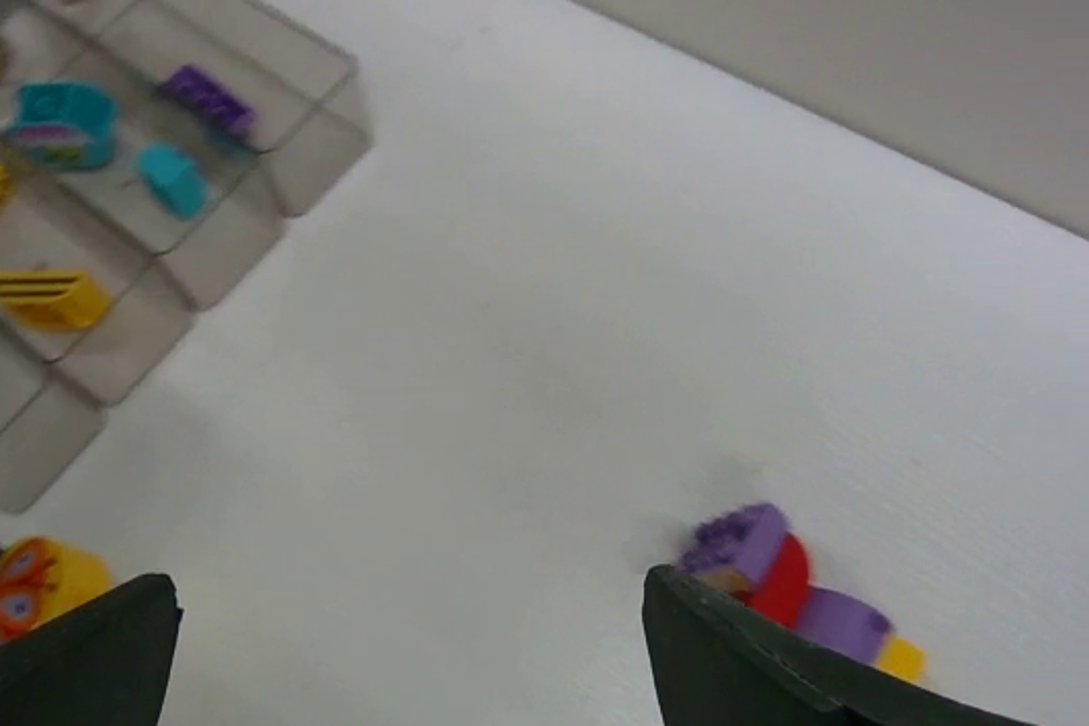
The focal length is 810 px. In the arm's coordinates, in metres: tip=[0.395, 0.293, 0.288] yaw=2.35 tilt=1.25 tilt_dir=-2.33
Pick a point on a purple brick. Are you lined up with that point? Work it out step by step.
Purple brick: pixel (835, 620)
Going straight down, the gripper lands at: (485, 718)
Gap right in the picture: about 0.147 m
Gap up in the picture: about 0.031 m
Picture right, in the arm's axes = (cos(yaw), sin(yaw)) = (cos(2.35), sin(2.35)) = (-0.703, 0.711)
Picture up, in the arm's axes = (-sin(yaw), cos(yaw)) = (-0.711, -0.703)
Move = gap right * picture right + gap up * picture up = 0.147 * (-0.703, 0.711) + 0.031 * (-0.711, -0.703) = (-0.125, 0.083) m
New position = tip + move = (0.395, 0.293) + (-0.125, 0.083) = (0.270, 0.376) m
Length of the move = sqrt((-0.125)^2 + 0.083^2) = 0.150 m
Lined up (within 0.02 m)? 0.150 >= 0.02, so no
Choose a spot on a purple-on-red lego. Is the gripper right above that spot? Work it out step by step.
Purple-on-red lego: pixel (731, 556)
Going straight down, the gripper lands at: (485, 718)
Gap right in the picture: about 0.106 m
Gap up in the picture: about 0.056 m
Picture right, in the arm's axes = (cos(yaw), sin(yaw)) = (cos(2.35), sin(2.35)) = (-0.703, 0.711)
Picture up, in the arm's axes = (-sin(yaw), cos(yaw)) = (-0.711, -0.703)
Move = gap right * picture right + gap up * picture up = 0.106 * (-0.703, 0.711) + 0.056 * (-0.711, -0.703) = (-0.114, 0.036) m
New position = tip + move = (0.395, 0.293) + (-0.114, 0.036) = (0.281, 0.329) m
Length of the move = sqrt((-0.114)^2 + 0.036^2) = 0.120 m
Lined up (within 0.02 m)? 0.120 >= 0.02, so no
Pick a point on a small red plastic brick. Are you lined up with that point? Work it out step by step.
Small red plastic brick: pixel (782, 597)
Going straight down, the gripper lands at: (485, 718)
Gap right in the picture: about 0.128 m
Gap up in the picture: about 0.042 m
Picture right, in the arm's axes = (cos(yaw), sin(yaw)) = (cos(2.35), sin(2.35)) = (-0.703, 0.711)
Picture up, in the arm's axes = (-sin(yaw), cos(yaw)) = (-0.711, -0.703)
Move = gap right * picture right + gap up * picture up = 0.128 * (-0.703, 0.711) + 0.042 * (-0.711, -0.703) = (-0.120, 0.061) m
New position = tip + move = (0.395, 0.293) + (-0.120, 0.061) = (0.275, 0.354) m
Length of the move = sqrt((-0.120)^2 + 0.061^2) = 0.135 m
Lined up (within 0.02 m)? 0.135 >= 0.02, so no
